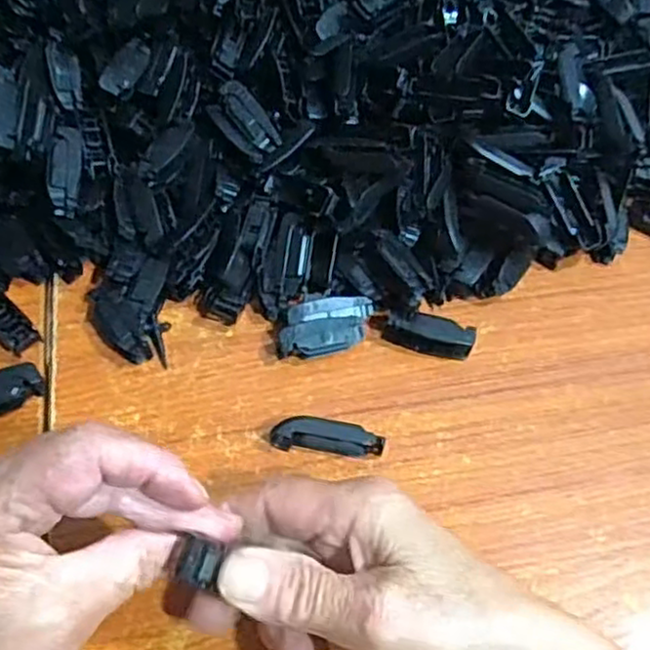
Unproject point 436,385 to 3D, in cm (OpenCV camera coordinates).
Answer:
(6.1, 3.3, 37.6)

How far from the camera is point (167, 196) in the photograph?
0.400m

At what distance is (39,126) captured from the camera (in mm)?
387

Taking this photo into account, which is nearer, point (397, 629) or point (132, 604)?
point (397, 629)

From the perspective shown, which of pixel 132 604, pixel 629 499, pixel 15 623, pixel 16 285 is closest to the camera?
pixel 15 623

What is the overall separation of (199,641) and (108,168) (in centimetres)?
25.8

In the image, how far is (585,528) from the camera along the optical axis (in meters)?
0.337

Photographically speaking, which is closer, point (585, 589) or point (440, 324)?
point (585, 589)

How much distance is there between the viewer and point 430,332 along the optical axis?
376 millimetres

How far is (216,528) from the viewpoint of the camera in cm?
25.9

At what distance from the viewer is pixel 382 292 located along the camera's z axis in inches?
15.28

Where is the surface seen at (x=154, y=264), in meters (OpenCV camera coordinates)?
(-0.095, -0.034, 0.388)

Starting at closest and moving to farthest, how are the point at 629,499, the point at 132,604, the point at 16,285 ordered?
the point at 132,604
the point at 629,499
the point at 16,285

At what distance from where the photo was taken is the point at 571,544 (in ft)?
1.089

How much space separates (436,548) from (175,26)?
13.71 inches

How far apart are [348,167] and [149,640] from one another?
0.268m

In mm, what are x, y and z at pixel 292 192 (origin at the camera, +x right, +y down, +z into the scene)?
(-19, -78, 411)

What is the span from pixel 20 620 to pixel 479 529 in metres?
0.203

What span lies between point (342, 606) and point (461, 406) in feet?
0.517

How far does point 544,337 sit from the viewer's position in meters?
0.398

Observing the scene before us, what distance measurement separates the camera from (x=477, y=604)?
0.241 meters

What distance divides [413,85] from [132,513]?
0.294 m

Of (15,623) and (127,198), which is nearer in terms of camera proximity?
(15,623)
